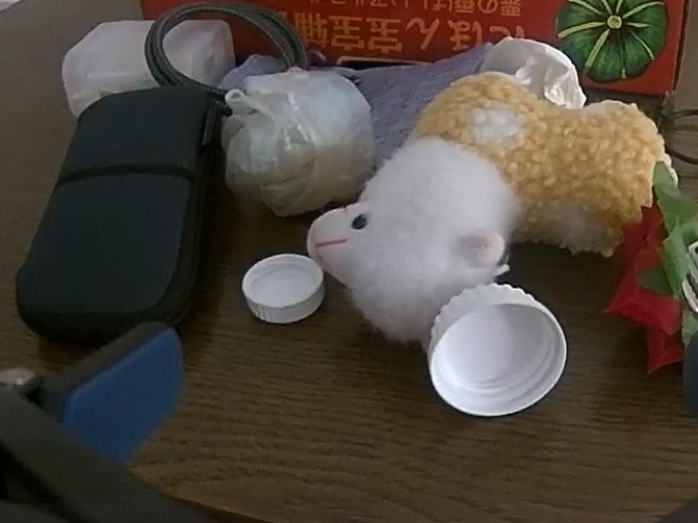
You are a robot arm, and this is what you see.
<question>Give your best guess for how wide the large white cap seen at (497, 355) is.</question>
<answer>about 1.7 inches</answer>
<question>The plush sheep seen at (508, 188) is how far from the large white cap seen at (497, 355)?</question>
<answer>about 2.5 inches</answer>
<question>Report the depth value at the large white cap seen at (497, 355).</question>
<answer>about 9.1 inches</answer>
